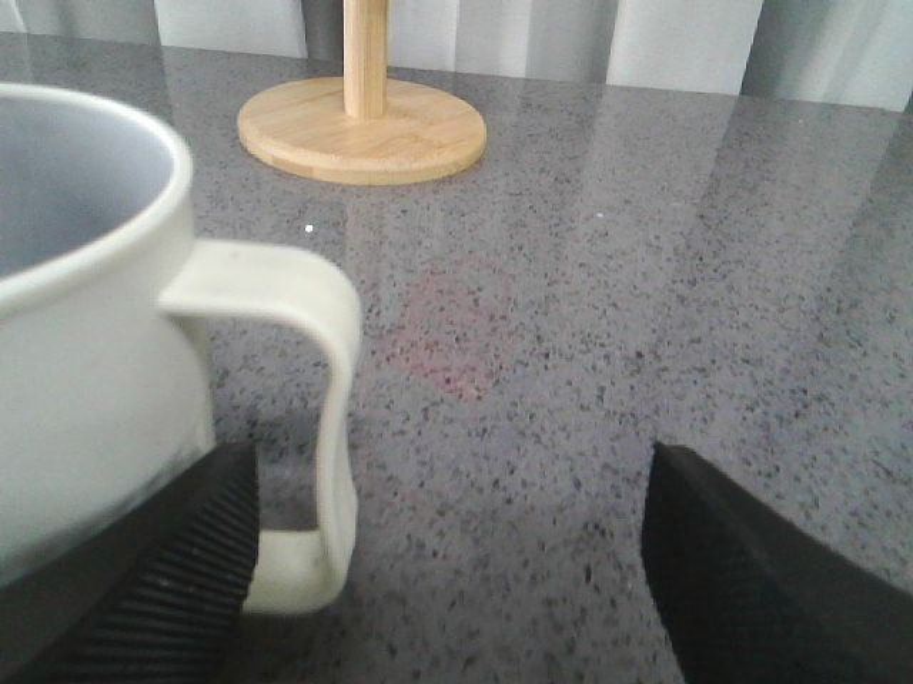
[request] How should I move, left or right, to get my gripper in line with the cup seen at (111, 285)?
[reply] left
